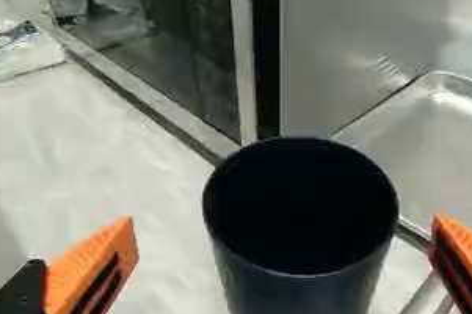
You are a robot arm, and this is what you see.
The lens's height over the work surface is 29.2 cm.
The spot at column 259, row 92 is 13.1 cm above the work surface.
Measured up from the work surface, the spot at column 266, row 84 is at 13.6 cm.
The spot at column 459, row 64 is 2.2 cm above the work surface.
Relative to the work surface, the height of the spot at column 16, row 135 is 0.0 cm.
